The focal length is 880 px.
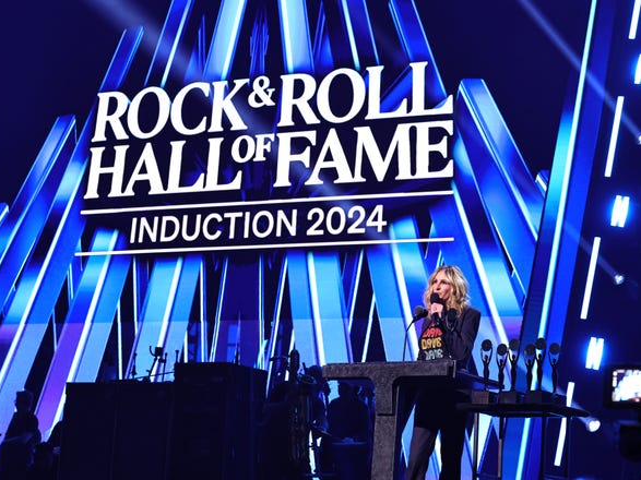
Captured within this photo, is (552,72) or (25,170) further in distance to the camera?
(25,170)

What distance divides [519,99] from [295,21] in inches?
81.7

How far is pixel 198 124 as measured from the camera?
7.43 m

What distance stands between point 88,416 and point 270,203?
219 cm

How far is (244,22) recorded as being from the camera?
25.0ft

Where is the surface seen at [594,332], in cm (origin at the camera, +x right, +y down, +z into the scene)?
(178, 60, 573)

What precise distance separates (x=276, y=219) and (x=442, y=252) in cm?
137

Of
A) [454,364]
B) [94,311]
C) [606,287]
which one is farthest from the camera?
[94,311]

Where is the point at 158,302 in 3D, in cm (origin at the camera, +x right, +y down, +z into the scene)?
(-129, 50, 703)

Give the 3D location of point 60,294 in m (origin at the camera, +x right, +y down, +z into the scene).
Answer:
(-2.13, 0.44, 7.23)

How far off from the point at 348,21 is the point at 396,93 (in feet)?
2.58

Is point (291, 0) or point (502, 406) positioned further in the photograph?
point (291, 0)

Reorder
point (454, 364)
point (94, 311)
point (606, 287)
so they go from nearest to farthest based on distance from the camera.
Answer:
1. point (454, 364)
2. point (606, 287)
3. point (94, 311)

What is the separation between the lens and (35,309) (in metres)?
7.22

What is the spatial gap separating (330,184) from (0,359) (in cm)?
304

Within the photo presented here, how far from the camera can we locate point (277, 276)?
687 centimetres

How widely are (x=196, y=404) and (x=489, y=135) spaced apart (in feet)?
9.56

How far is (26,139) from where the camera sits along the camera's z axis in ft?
25.6

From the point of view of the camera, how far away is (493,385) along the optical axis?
11.5ft

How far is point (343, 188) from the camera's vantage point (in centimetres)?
686

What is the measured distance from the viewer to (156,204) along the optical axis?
7.33m

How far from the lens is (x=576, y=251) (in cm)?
595

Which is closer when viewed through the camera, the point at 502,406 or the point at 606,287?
the point at 502,406
